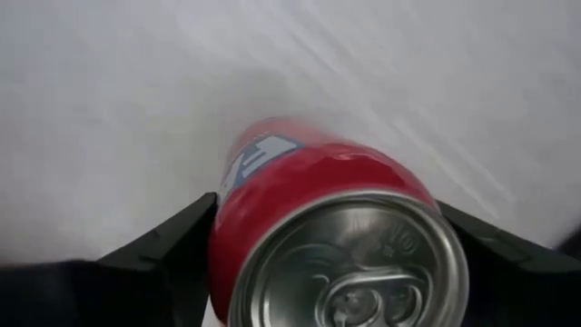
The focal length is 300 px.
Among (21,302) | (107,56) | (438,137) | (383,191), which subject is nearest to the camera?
(21,302)

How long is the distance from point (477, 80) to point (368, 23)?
85 mm

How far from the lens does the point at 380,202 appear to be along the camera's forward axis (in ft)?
0.217

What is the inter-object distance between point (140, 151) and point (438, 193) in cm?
20.6

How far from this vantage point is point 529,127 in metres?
0.209

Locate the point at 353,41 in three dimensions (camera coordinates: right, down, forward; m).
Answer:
(0.040, -0.076, 0.185)

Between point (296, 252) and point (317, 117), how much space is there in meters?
0.137

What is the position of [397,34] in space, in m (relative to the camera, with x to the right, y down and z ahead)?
(0.068, -0.081, 0.186)

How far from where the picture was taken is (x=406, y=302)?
72 millimetres

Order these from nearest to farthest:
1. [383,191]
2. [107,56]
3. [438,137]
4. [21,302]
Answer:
[21,302] < [383,191] < [107,56] < [438,137]

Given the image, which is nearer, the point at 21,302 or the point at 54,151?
the point at 21,302

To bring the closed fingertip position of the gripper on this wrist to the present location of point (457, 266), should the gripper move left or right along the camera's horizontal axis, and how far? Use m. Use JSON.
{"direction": "right", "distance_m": 0.032}

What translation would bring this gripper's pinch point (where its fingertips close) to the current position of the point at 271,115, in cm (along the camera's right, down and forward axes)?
(-2.2, -4.9, 8.1)

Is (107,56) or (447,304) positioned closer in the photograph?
(447,304)

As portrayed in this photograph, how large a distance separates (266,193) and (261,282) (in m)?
0.020

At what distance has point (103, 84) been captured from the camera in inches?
6.94

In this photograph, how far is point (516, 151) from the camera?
21.2cm

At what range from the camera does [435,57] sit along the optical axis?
19.2 centimetres

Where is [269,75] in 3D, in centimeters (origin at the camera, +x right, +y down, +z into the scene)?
(-1.2, -5.5, 18.5)

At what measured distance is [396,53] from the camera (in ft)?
0.619

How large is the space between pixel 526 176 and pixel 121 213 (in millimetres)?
289

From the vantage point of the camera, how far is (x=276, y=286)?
67 mm

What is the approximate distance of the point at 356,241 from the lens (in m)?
0.067

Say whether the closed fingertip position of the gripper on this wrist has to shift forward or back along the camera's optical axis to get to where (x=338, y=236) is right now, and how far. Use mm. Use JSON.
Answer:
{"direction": "back", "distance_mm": 43}

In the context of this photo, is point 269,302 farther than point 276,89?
No

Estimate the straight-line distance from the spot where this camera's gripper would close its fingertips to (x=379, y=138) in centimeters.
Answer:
11.0

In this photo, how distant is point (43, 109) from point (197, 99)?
0.091 m
